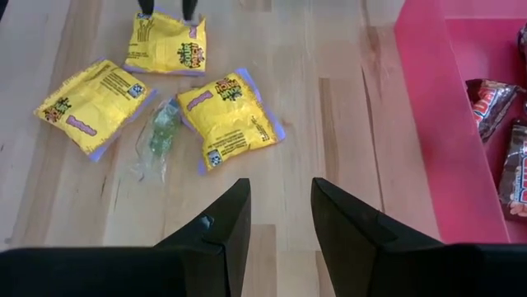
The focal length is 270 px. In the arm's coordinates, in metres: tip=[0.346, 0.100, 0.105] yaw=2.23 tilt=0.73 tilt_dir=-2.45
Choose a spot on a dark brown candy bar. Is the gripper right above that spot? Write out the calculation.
Dark brown candy bar: at (513, 184)
Spot straight below the gripper: (278, 221)
Error right in the picture ≈ 0.187 m
Error up in the picture ≈ 0.028 m
Picture right, in the arm's axes = (cos(yaw), sin(yaw)) = (cos(2.23), sin(2.23)) = (-0.612, 0.790)
Picture up, in the arm's axes = (-sin(yaw), cos(yaw)) = (-0.790, -0.612)
Move = error right × picture right + error up × picture up = 0.187 × (-0.612, 0.790) + 0.028 × (-0.790, -0.612) = (-0.137, 0.131) m
Target = tip + move = (0.346, 0.100) + (-0.137, 0.131) = (0.209, 0.231) m
Length of the move = √((-0.137)² + 0.131²) = 0.190 m
Lined up (within 0.02 m)? 0.190 ≥ 0.02, so no
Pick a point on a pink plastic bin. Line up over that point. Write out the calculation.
Pink plastic bin: at (456, 21)
Spot straight below the gripper: (278, 221)
Error right in the picture ≈ 0.193 m
Error up in the picture ≈ 0.206 m
Picture right, in the arm's axes = (cos(yaw), sin(yaw)) = (cos(2.23), sin(2.23)) = (-0.612, 0.790)
Picture up, in the arm's axes = (-sin(yaw), cos(yaw)) = (-0.790, -0.612)
Move = error right × picture right + error up × picture up = 0.193 × (-0.612, 0.790) + 0.206 × (-0.790, -0.612) = (-0.281, 0.026) m
Target = tip + move = (0.346, 0.100) + (-0.281, 0.026) = (0.065, 0.126) m
Length of the move = √((-0.281)² + 0.026²) = 0.282 m
Already lined up (within 0.02 m)? 0.282 ≥ 0.02, so no
